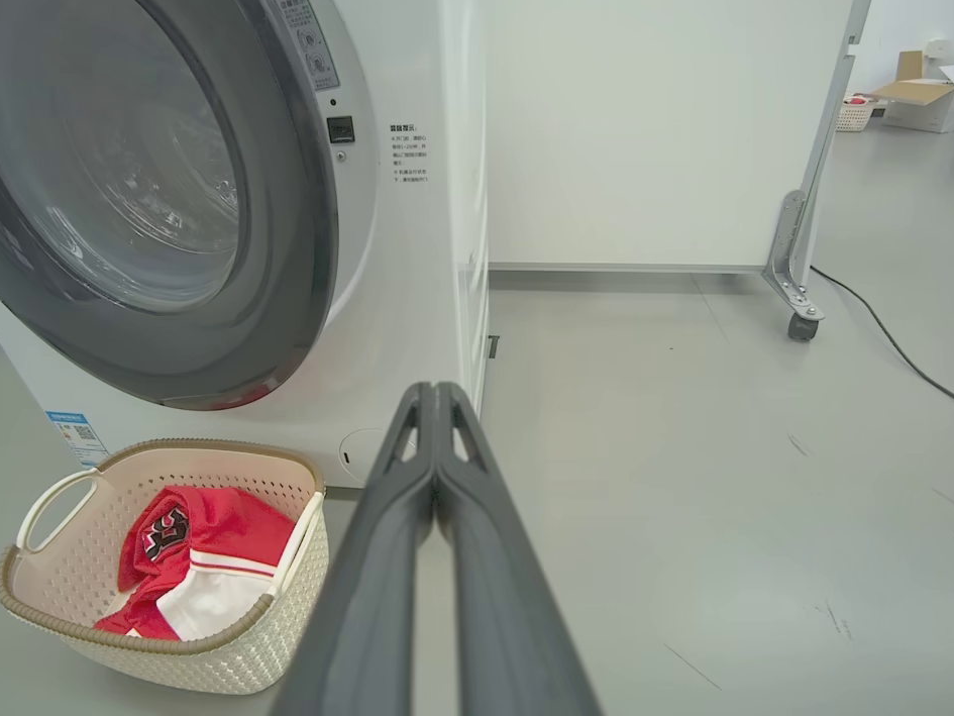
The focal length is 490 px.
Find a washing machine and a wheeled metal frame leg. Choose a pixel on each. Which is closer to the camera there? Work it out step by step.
Washing machine: pixel (193, 151), depth ~ 46.3 cm
Wheeled metal frame leg: pixel (803, 325), depth ~ 90.4 cm
Comparison: 46.3 < 90.4
Closer: washing machine
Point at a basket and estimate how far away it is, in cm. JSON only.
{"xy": [54, 581], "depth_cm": 51.2}
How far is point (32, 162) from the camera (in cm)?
49.7
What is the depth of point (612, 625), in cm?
52.9
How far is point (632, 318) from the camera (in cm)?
104.8
